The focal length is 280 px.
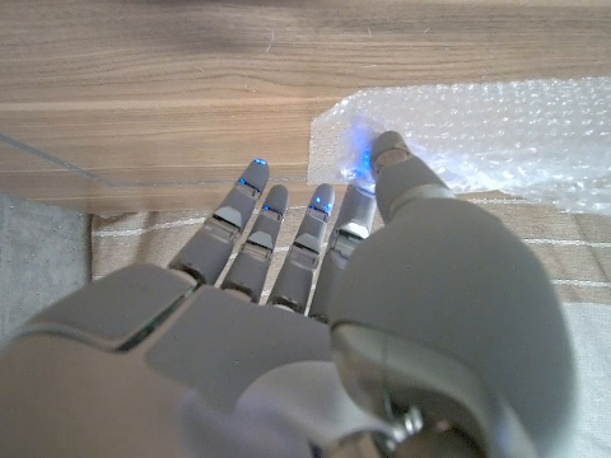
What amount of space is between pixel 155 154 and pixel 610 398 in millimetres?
1277

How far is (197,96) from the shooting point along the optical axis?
26.4cm

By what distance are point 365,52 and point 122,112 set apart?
236 millimetres

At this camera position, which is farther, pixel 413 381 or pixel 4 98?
pixel 4 98

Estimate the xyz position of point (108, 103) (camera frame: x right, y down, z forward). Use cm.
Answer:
(-18.5, -10.8, 27.0)

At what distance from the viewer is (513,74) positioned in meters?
0.255

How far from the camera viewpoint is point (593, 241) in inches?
32.67

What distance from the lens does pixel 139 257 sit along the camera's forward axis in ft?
2.506

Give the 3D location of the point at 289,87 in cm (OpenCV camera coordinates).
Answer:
(-1.4, -11.7, 25.7)

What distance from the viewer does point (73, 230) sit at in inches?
28.38

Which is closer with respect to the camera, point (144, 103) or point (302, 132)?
point (144, 103)

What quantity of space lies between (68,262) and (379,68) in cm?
82.5

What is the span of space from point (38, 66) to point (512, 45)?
1.179 feet

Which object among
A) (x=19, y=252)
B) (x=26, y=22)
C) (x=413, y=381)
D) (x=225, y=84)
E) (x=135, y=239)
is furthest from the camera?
(x=135, y=239)

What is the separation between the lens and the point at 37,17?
17.9cm

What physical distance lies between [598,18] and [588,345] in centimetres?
97.6

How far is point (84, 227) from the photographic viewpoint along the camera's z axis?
760 millimetres

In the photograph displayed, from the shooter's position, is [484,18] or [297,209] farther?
[297,209]

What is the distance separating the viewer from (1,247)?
0.544 metres

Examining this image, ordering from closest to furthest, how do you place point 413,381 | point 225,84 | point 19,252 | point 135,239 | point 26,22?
point 413,381
point 26,22
point 225,84
point 19,252
point 135,239

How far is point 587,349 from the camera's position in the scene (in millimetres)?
806

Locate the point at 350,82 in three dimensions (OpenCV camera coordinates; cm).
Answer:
(4.0, -12.0, 25.4)

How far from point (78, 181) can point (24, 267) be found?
0.886ft
